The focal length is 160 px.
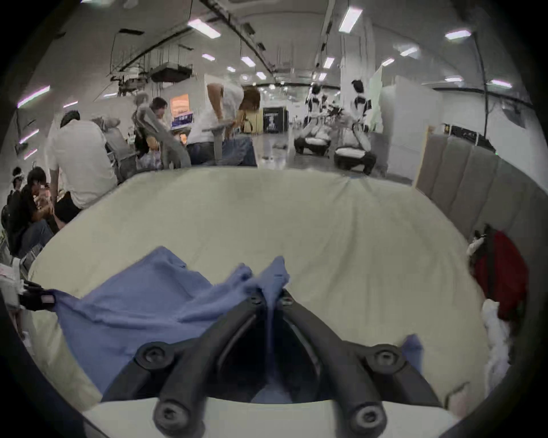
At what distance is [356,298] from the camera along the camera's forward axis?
0.806ft

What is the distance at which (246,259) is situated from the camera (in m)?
0.33

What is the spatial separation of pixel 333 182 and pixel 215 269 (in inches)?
23.55

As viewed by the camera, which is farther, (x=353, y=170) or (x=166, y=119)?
(x=166, y=119)

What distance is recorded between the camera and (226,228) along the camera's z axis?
412 millimetres

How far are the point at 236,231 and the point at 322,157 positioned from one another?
315.7 cm

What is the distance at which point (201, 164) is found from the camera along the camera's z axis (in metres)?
0.98

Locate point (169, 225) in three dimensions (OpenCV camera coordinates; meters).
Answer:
(-0.313, 0.017, 0.421)

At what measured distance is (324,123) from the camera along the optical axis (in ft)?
9.56

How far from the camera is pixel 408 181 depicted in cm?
210.9

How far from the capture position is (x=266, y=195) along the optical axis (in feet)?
1.85

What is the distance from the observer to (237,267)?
30.3 cm

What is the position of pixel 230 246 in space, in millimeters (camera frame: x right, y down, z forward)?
(-100, 62, 357)

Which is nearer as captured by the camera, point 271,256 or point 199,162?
point 271,256

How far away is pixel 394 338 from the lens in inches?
6.68

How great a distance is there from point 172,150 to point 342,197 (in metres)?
1.01

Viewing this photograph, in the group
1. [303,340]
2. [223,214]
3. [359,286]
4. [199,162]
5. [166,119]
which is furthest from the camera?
[166,119]

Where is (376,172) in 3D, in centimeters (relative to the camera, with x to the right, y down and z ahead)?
(181.2, -82.2, 243.8)

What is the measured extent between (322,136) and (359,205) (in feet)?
10.67

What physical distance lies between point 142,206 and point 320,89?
3622mm

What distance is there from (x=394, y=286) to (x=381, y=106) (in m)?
3.56

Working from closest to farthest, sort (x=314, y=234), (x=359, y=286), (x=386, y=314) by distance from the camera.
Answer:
(x=386, y=314)
(x=359, y=286)
(x=314, y=234)

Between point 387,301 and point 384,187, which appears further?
point 384,187
